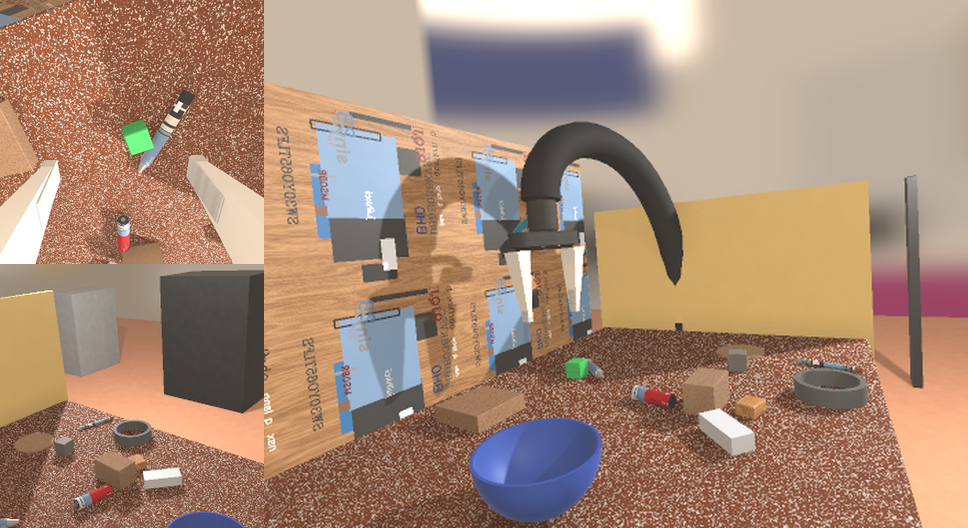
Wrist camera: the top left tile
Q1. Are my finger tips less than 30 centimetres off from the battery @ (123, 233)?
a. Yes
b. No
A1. a

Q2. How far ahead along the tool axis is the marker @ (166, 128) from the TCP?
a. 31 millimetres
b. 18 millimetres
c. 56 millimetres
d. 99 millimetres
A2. d

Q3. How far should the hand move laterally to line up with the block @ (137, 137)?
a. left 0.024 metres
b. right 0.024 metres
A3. b

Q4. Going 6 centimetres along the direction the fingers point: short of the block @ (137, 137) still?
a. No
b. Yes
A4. b

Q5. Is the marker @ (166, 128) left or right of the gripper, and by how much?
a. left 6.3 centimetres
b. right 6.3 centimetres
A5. b

